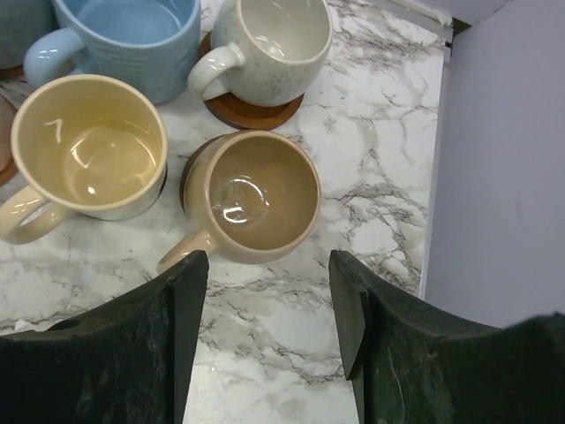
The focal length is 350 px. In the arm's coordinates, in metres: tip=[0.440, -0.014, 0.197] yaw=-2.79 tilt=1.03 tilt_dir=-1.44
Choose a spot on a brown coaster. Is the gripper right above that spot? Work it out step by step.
Brown coaster: pixel (232, 110)
Going straight down, the gripper lands at: (224, 255)
Gap right in the picture ≈ 0.019 m
Gap up in the picture ≈ 0.133 m
Picture right, in the arm's axes = (cos(yaw), sin(yaw)) = (cos(-2.79), sin(-2.79)) = (-0.939, -0.344)
Picture up, in the arm's axes = (-sin(yaw), cos(yaw)) = (0.344, -0.939)
Move = gap right × picture right + gap up × picture up = 0.019 × (-0.939, -0.344) + 0.133 × (0.344, -0.939) = (0.028, -0.131) m
Target = tip + move = (0.440, -0.014) + (0.028, -0.131) = (0.468, -0.145) m
Length of the move = √(0.028² + (-0.131)²) = 0.134 m
Lined up (within 0.02 m)? 0.134 ≥ 0.02, so no
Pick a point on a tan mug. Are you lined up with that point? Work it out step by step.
Tan mug: pixel (89, 136)
Going straight down, the gripper lands at: (224, 255)
Gap right in the picture ≈ -0.095 m
Gap up in the picture ≈ 0.090 m
Picture right, in the arm's axes = (cos(yaw), sin(yaw)) = (cos(-2.79), sin(-2.79)) = (-0.939, -0.344)
Picture up, in the arm's axes = (-sin(yaw), cos(yaw)) = (0.344, -0.939)
Move = gap right × picture right + gap up × picture up = -0.095 × (-0.939, -0.344) + 0.090 × (0.344, -0.939) = (0.120, -0.052) m
Target = tip + move = (0.440, -0.014) + (0.120, -0.052) = (0.560, -0.066) m
Length of the move = √(0.120² + (-0.052)²) = 0.131 m
Lined up (within 0.02 m)? 0.131 ≥ 0.02, so no
